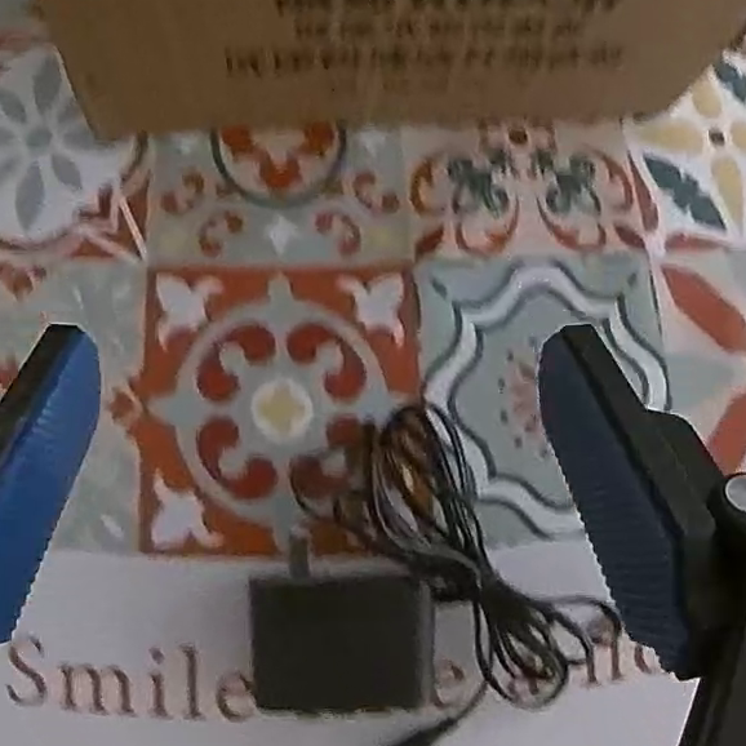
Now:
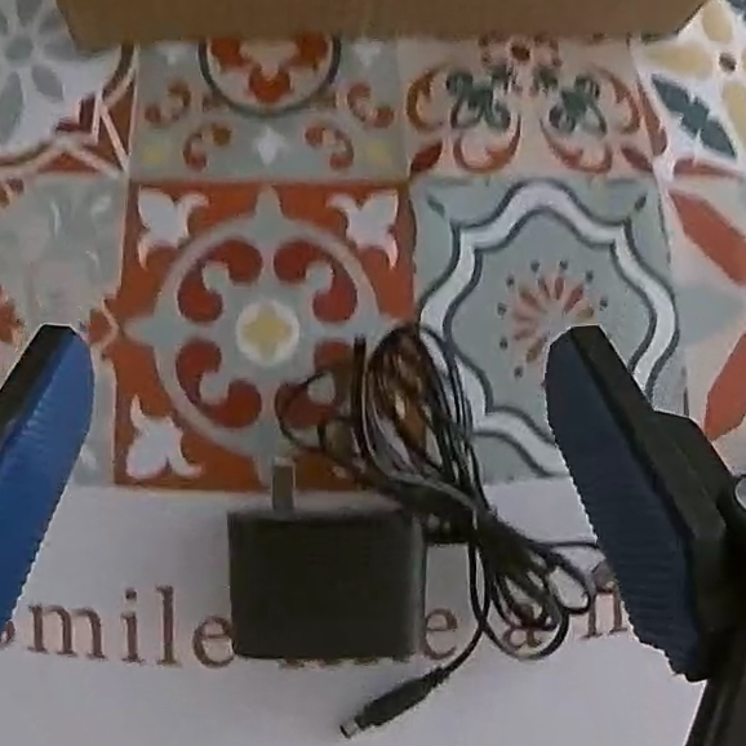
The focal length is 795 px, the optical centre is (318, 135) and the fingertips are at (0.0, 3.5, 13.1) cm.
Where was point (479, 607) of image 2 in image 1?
[483, 660]
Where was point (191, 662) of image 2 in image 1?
[215, 716]
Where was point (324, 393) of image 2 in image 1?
[336, 466]
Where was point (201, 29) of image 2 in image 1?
[214, 119]
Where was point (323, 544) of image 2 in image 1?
[337, 605]
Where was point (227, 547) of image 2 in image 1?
[248, 610]
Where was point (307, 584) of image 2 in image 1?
[323, 641]
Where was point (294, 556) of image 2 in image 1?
[311, 616]
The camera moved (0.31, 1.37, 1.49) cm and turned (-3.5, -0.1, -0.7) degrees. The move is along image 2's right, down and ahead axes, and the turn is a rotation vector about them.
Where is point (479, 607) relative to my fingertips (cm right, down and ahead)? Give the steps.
Match in image 1: (483, 660)
Lens distortion: too large to triangulate
Depth ≈ 19.2 cm
Right of the camera ≈ 4.5 cm
Down from the camera ≈ 13.3 cm
From the fingertips = (right, down, depth) − fingertips = (4.5, 13.3, 19.2) − (0.0, 3.5, 13.1) = (4.5, 9.8, 6.1) cm
If I closed now, would that point be between the fingertips? no
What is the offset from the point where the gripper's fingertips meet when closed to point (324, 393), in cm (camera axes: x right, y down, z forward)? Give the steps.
Match in image 1: (336, 466)
Lens distortion: too large to triangulate
Depth ≈ 23.1 cm
Right of the camera ≈ 0.2 cm
Down from the camera ≈ 7.8 cm
From the fingertips = (right, down, depth) − fingertips = (0.2, 7.8, 23.1) − (0.0, 3.5, 13.1) = (0.2, 4.3, 10.0) cm
If I closed now, would that point be between the fingertips? no
